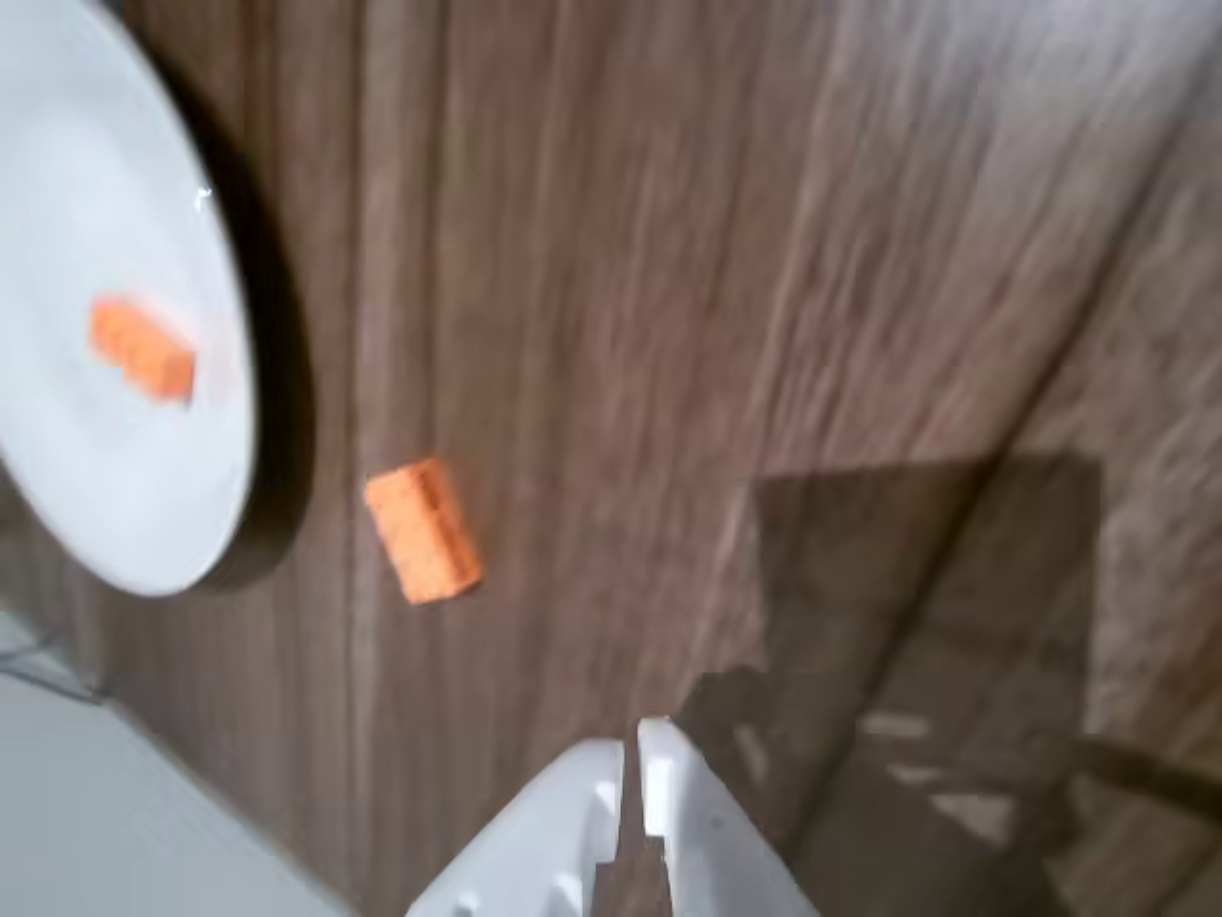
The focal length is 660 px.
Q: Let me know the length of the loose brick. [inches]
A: 1.4 inches
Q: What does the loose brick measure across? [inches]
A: 0.9 inches
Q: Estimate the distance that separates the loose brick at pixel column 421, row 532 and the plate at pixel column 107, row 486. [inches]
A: 6.5 inches
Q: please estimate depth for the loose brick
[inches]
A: 6.6 inches
